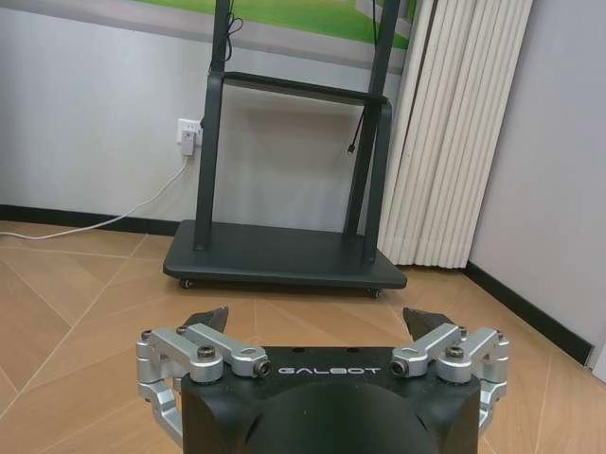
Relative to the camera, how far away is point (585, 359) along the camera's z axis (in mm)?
939

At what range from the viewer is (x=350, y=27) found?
4.128 feet

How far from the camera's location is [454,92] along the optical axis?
1230 millimetres

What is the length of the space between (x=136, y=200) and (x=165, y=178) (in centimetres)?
13.4

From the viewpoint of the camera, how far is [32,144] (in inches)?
49.13

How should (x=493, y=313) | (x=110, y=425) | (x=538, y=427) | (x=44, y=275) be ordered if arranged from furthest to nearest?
(x=493, y=313)
(x=44, y=275)
(x=538, y=427)
(x=110, y=425)

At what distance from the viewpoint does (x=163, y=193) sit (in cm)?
135.0

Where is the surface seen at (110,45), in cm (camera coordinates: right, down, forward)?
(-60.6, -59.7, 118.7)

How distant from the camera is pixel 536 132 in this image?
116.6 cm

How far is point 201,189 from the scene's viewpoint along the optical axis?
1059 mm

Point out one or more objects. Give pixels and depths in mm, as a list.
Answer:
- black wheeled television stand (284,256): 1131 mm

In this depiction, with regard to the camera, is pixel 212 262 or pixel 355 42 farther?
pixel 355 42

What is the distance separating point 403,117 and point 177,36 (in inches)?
31.22

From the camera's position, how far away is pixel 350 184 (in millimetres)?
1427

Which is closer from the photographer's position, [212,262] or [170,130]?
[212,262]

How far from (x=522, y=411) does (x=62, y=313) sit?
100.5 cm

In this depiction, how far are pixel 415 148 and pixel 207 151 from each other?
693mm

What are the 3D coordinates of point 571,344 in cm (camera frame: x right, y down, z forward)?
(73.3, 30.7, 98.5)
